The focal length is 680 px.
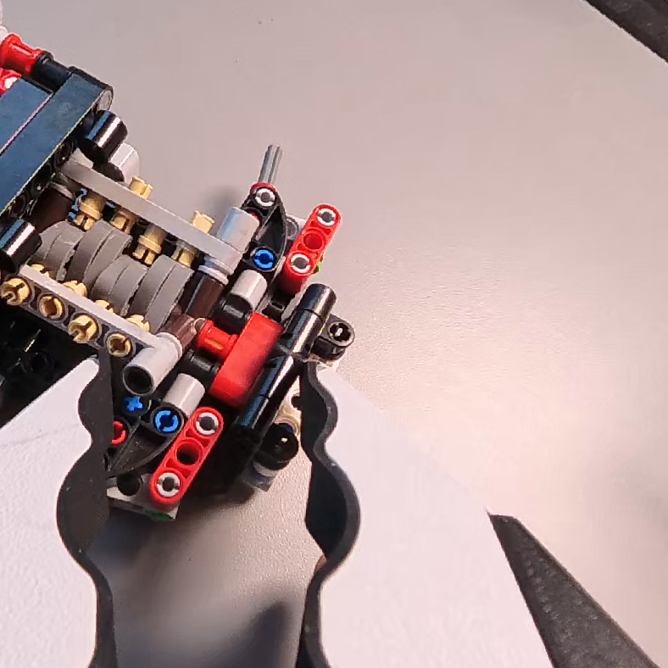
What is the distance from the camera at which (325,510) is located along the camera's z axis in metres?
0.103

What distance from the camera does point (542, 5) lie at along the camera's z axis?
0.294 m

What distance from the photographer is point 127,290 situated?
0.140 m

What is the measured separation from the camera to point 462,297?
0.710 feet

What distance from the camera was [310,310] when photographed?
154 millimetres

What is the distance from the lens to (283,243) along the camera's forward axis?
0.558 ft

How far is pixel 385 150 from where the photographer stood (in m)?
0.235
